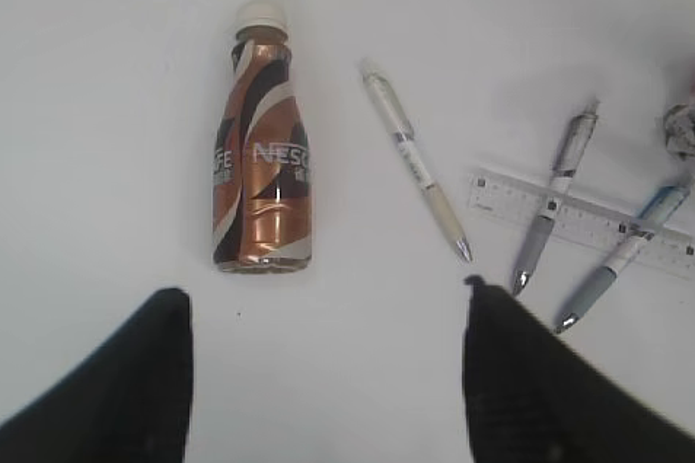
- Checking: how far is the ruler near <506, 198> from the bottle near <262, 213>? Tell me briefly.
- Approximately 178 mm.
- Can you estimate how wide the bottle near <262, 213> actually is? Tell me briefly.
- Something like 52 mm.
- distance from camera to the ruler near <506, 198>? Tell me briefly.
- Close to 479 mm.
